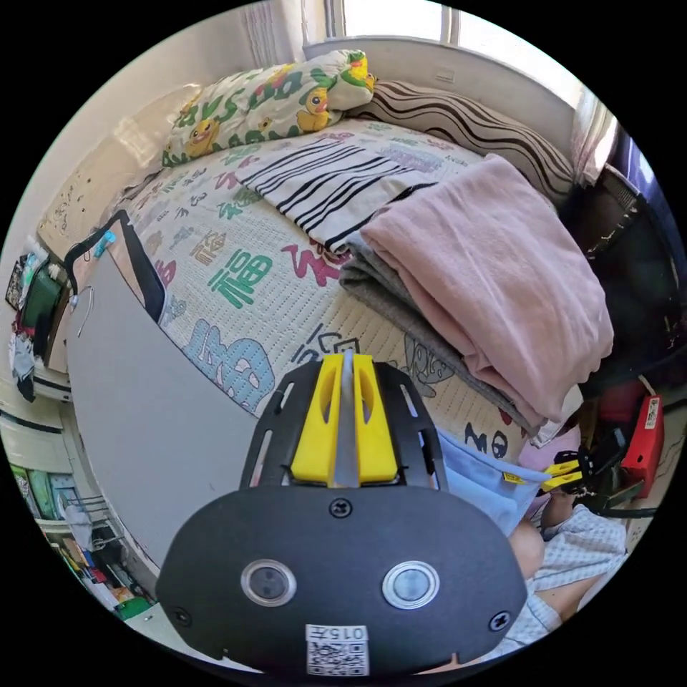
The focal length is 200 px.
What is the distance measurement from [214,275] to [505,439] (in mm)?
499

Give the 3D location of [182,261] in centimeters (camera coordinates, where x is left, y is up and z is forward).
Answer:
(31.8, 17.2, 29.1)

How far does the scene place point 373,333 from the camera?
0.239 meters

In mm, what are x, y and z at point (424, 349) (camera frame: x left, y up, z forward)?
(-97, 0, 235)

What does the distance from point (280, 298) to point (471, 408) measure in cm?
28.5

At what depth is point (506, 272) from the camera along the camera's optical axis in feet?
0.530

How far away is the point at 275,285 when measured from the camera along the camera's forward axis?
261mm

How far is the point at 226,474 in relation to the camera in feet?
0.598

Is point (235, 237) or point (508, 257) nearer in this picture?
point (508, 257)

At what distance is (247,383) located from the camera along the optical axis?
0.733 feet

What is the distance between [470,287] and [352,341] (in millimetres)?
141

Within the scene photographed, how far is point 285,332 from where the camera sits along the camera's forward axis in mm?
242

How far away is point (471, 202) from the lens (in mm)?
172

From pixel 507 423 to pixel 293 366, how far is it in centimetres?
29.3

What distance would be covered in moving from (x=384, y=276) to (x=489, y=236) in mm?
132

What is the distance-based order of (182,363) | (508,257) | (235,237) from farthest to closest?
(235,237), (182,363), (508,257)

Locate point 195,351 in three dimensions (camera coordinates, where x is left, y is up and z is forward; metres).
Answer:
(0.212, -0.003, 0.237)

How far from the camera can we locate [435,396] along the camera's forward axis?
0.721ft

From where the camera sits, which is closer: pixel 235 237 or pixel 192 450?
pixel 192 450

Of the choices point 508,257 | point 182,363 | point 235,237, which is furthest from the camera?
point 235,237

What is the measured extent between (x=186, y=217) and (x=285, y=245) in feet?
1.179

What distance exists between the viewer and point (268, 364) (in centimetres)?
23.1
